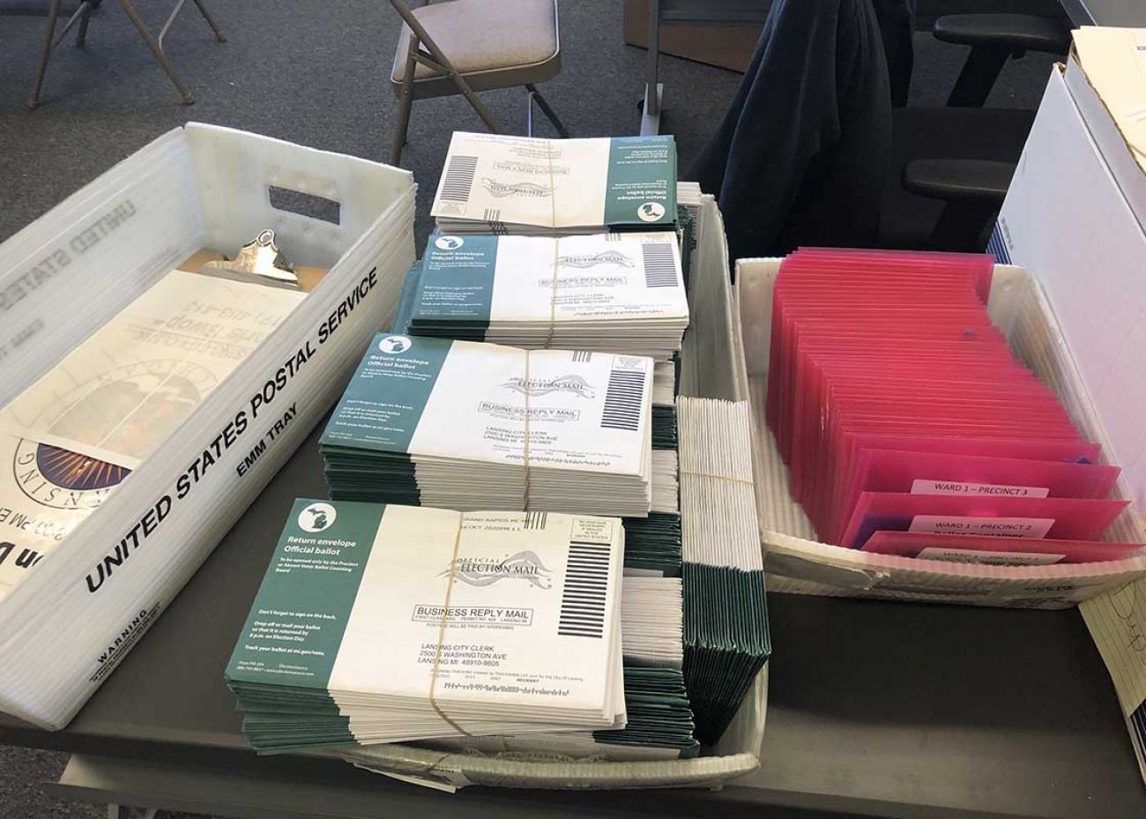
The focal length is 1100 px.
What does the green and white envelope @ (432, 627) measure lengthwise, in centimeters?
close to 23.8 cm

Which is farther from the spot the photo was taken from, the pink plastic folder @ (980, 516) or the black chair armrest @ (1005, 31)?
My answer is the black chair armrest.

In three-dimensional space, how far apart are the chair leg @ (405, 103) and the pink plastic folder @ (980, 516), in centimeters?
Somewhere around 127.7 cm.

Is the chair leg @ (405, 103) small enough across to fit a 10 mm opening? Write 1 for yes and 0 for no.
0

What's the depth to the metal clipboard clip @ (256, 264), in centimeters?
Estimated at 109.0 cm.

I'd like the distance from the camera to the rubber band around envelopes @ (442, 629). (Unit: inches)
The rubber band around envelopes @ (442, 629) sits about 26.8 in away.

